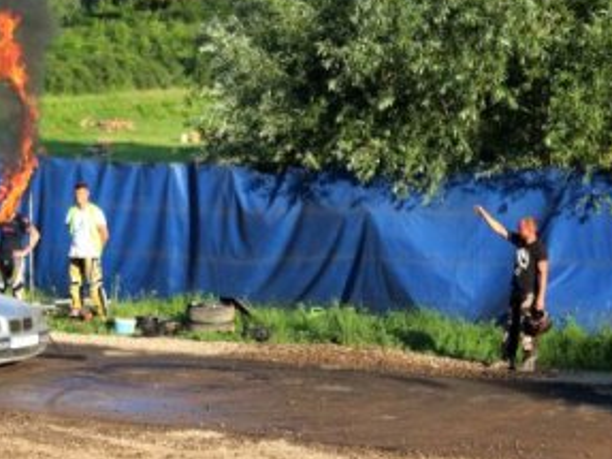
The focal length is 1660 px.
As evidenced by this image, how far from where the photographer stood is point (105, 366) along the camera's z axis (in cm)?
1846

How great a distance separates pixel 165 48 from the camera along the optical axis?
61.3m

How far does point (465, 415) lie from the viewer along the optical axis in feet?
52.0

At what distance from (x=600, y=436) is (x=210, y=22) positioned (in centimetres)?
1135

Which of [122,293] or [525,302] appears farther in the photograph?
[122,293]

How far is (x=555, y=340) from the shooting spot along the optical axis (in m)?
19.7

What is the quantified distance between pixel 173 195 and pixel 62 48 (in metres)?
35.0

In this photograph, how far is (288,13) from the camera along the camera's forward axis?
2230 cm

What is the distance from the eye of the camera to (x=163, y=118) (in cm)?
6080

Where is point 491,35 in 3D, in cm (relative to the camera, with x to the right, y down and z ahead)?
(228, -239, 2057)

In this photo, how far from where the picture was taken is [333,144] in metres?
22.1

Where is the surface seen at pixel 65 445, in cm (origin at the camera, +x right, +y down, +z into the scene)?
(-202, 180, 1380)

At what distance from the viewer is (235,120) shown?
2294cm

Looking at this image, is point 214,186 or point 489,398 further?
point 214,186

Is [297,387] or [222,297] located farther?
[222,297]

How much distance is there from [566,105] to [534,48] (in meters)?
0.81

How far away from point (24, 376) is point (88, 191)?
664 cm

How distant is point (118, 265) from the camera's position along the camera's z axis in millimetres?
23651

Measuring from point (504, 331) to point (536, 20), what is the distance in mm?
3955

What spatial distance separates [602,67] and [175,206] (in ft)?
20.7

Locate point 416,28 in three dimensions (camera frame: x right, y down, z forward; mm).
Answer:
(1399, -2534, 21085)
